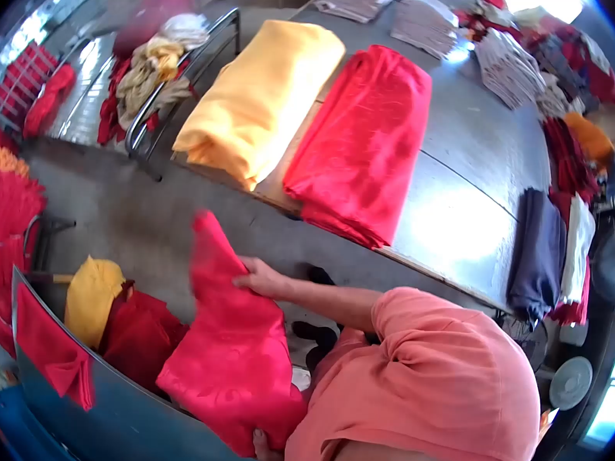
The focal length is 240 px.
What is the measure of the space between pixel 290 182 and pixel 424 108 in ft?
1.748

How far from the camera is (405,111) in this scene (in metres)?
0.631

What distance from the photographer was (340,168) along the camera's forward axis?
589mm

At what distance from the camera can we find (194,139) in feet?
1.602

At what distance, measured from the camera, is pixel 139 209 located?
120.7 cm

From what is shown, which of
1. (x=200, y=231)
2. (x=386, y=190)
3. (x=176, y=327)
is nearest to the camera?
(x=200, y=231)

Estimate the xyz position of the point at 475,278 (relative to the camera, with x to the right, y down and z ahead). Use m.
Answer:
(0.574, 0.160, 0.653)

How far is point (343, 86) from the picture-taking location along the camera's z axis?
66.9cm

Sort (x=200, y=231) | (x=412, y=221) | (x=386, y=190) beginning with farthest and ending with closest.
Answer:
(x=412, y=221)
(x=386, y=190)
(x=200, y=231)

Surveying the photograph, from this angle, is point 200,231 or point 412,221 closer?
point 200,231

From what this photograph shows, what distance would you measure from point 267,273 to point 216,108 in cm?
39.7

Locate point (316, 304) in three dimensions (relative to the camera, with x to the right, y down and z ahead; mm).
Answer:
(16, 127, 398)

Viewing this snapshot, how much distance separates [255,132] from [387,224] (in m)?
0.389

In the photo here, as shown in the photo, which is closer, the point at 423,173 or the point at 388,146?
the point at 388,146

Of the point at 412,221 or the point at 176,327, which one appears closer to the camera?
the point at 412,221

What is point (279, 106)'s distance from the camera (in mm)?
513

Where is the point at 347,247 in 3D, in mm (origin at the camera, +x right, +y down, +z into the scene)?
(217, 93, 1283)

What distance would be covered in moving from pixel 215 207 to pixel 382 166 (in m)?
1.021

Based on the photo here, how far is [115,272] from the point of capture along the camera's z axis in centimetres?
94.2

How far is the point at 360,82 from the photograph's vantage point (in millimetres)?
661

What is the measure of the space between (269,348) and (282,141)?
46.3 centimetres

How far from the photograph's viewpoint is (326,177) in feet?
1.912

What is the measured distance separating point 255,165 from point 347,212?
0.241 meters
